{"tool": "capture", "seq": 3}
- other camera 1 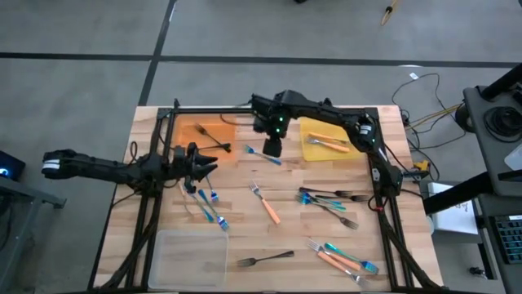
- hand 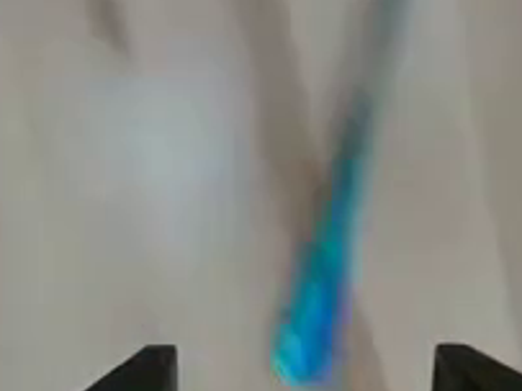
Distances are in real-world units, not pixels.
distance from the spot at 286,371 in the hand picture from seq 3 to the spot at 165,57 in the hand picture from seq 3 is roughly 97mm
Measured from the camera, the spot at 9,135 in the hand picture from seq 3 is 247mm away.
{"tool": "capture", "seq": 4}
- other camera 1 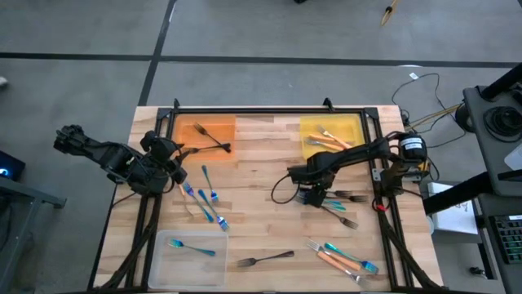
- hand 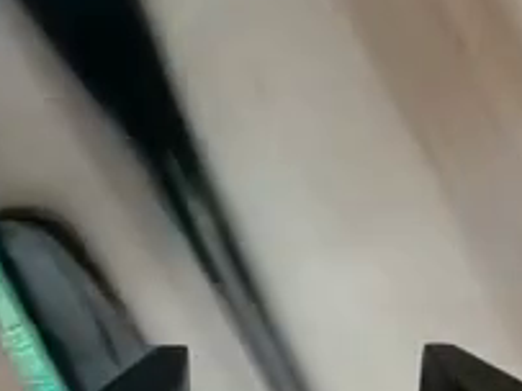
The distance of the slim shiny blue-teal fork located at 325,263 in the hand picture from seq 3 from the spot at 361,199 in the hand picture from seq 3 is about 21mm.
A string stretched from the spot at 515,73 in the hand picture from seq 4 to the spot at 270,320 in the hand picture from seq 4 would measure 50mm.
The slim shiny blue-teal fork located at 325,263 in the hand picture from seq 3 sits 239mm from the camera.
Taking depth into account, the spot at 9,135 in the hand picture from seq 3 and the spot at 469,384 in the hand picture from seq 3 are 187mm apart.
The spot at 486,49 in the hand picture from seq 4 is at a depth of 112mm.
